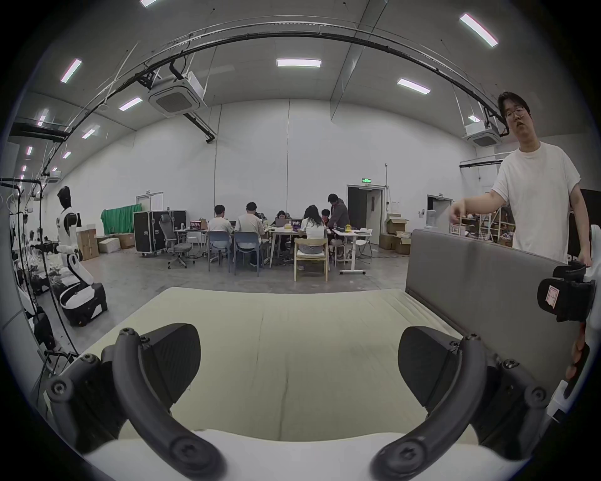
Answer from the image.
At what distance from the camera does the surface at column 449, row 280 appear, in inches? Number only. 31.6
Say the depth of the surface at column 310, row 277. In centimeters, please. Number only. 309.7
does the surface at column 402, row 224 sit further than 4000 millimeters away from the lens Yes.
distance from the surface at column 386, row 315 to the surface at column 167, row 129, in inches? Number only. 355.3
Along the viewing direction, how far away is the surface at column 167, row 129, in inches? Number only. 200.3
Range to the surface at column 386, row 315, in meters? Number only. 0.956
